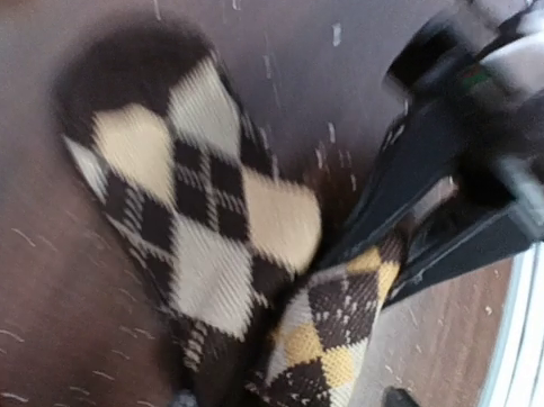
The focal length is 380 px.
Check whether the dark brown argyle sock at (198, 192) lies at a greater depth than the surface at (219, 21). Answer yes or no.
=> no
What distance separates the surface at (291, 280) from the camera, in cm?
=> It's about 14.2 cm away.
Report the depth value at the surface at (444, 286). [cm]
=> Around 19.6 cm.
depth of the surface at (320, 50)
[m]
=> The depth is 0.223 m.
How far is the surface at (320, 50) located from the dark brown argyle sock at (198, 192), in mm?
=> They're about 127 mm apart.
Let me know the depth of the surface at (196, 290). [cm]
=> 14.2 cm.
